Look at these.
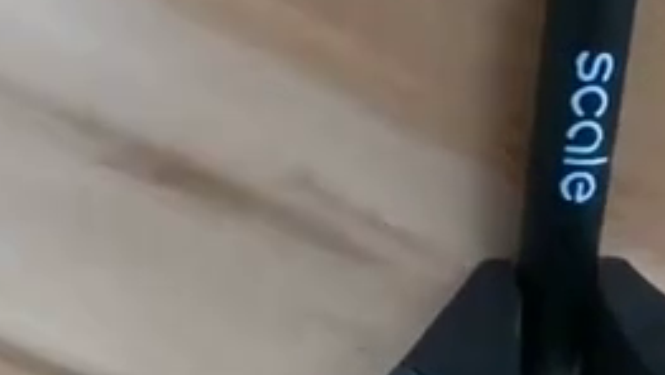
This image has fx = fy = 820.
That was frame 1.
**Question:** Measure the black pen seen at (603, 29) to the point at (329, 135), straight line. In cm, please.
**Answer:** about 3.7 cm

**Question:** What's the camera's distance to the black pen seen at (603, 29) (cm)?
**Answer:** about 8.4 cm

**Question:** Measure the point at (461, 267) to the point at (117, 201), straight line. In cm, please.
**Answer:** about 4.5 cm

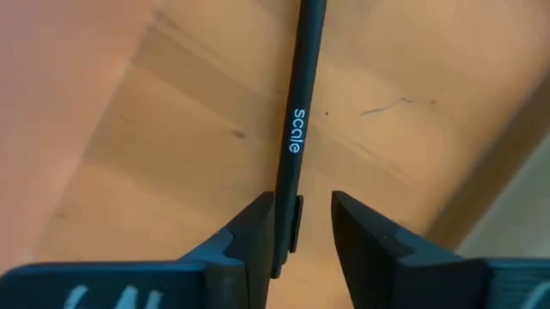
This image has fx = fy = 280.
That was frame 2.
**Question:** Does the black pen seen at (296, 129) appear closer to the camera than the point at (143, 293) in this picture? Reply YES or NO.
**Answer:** NO

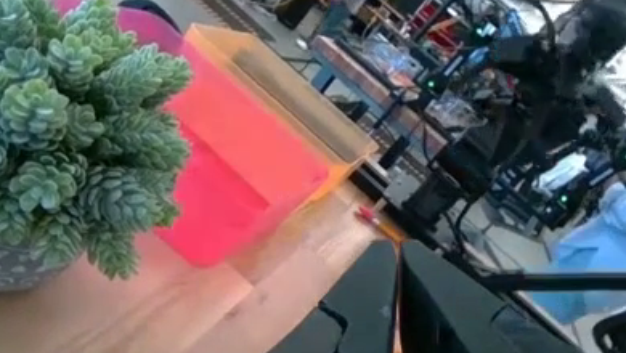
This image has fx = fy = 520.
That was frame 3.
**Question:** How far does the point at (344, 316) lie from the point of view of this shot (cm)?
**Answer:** about 7.1 cm

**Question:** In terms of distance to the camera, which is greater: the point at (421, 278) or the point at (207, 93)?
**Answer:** the point at (207, 93)

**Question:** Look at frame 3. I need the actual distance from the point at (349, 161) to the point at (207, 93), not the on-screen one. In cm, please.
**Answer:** about 27.2 cm

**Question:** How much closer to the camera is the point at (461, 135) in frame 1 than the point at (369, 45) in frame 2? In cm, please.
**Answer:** 2.2 cm

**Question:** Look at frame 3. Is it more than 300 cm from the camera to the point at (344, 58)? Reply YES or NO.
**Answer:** NO

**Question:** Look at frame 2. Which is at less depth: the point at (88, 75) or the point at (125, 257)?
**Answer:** the point at (88, 75)

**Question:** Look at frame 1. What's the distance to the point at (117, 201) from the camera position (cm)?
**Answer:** about 11.3 cm

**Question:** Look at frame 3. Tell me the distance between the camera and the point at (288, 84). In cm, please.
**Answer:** about 77.8 cm

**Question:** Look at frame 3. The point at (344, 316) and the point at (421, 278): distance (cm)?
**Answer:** about 1.9 cm

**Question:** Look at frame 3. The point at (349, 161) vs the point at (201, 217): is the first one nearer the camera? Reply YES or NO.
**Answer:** NO

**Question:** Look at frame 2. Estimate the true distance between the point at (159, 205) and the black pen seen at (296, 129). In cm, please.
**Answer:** about 7.1 cm

